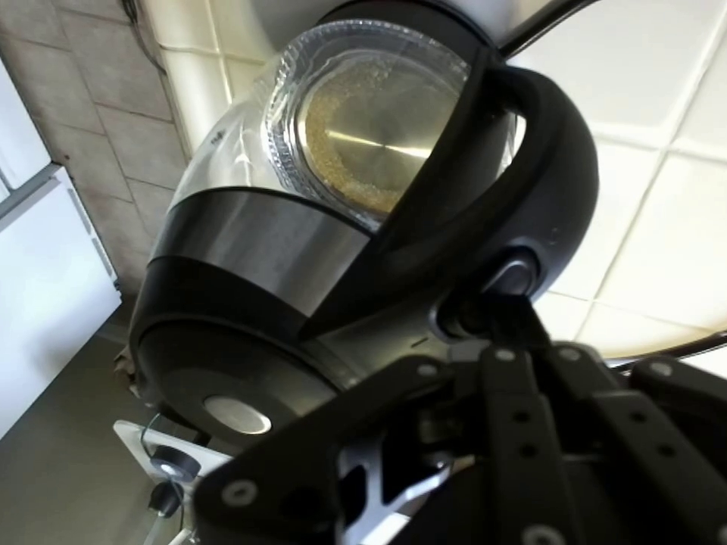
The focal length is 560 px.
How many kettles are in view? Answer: There is one kettle in view.
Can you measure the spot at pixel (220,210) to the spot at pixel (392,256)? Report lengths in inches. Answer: 3
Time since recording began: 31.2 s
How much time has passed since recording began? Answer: 31.2 seconds
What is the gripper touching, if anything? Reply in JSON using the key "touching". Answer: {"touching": "the kettle, at the switch near the base of its handle"}
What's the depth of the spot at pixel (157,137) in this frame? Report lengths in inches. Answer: 76
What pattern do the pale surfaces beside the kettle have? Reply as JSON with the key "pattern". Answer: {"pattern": "square tiles with grout lines"}
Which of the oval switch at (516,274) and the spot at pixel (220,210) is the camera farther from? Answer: spot at pixel (220,210)
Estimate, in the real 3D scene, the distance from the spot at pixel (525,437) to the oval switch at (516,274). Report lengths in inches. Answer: 4
